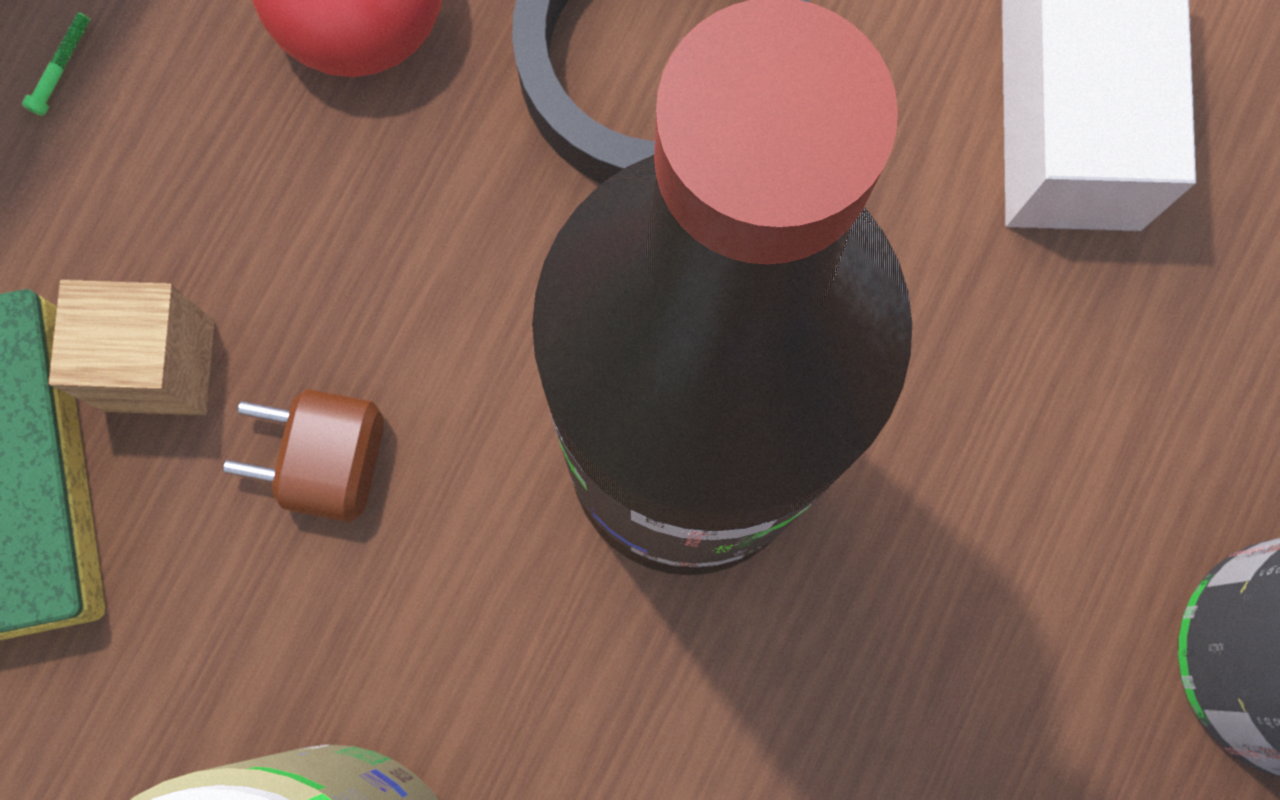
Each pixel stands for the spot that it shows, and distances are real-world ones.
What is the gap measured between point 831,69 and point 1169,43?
1.010ft

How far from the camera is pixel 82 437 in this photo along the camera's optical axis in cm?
48.2

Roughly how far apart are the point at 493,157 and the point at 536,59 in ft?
0.12

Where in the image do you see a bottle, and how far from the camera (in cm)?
(730, 295), 21.9 cm

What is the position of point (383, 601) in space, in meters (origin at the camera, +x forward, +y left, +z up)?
(0.473, 0.081, -0.064)

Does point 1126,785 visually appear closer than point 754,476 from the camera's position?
No

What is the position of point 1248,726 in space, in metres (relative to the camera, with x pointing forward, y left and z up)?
(0.427, -0.174, -0.093)

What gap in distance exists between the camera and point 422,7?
1.539ft

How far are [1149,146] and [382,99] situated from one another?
24.7 centimetres

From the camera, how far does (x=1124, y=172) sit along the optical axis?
17.59 inches

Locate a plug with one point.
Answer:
(320, 454)

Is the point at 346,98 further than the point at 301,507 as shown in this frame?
Yes

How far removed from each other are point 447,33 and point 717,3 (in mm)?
92

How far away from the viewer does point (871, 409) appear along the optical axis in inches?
11.25

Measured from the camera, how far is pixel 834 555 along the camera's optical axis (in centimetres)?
47.6

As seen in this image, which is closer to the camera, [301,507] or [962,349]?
[301,507]

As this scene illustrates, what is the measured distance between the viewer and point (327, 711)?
1.532ft

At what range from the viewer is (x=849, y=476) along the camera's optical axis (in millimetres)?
481

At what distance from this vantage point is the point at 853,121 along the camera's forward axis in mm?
185
